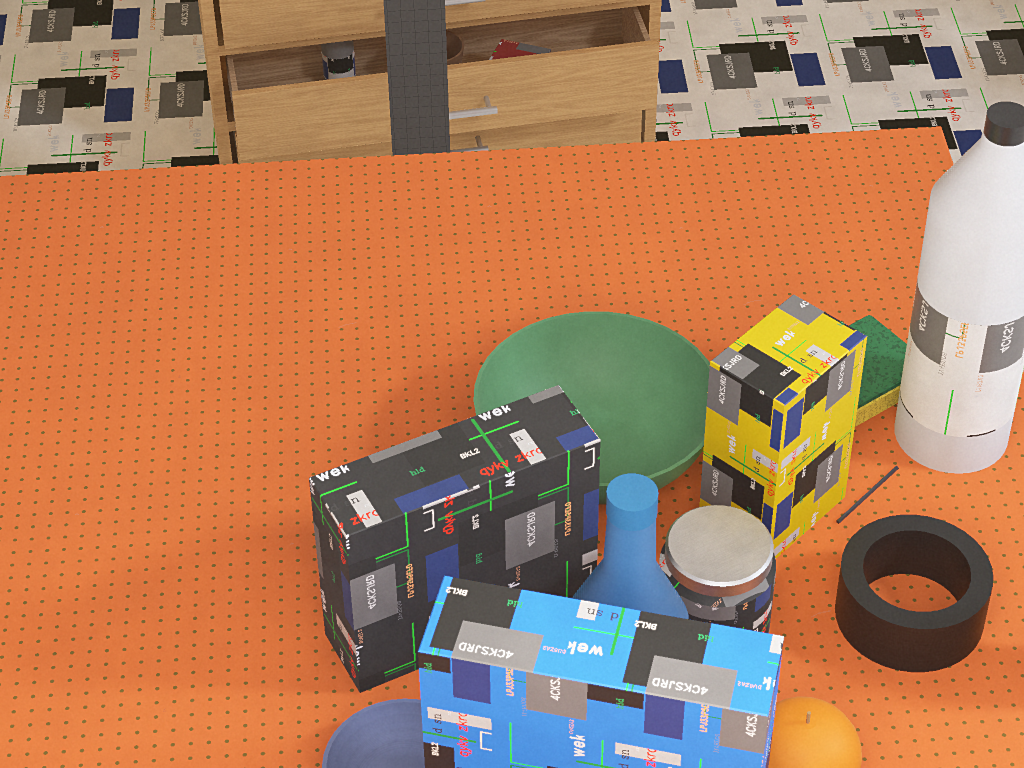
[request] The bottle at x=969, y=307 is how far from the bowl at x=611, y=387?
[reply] About 0.30 meters
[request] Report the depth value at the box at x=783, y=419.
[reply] About 1.56 meters
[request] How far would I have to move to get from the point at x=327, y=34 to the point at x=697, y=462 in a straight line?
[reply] About 1.60 meters
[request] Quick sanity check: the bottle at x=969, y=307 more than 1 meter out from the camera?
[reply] Yes
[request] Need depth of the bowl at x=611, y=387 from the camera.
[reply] About 1.78 meters
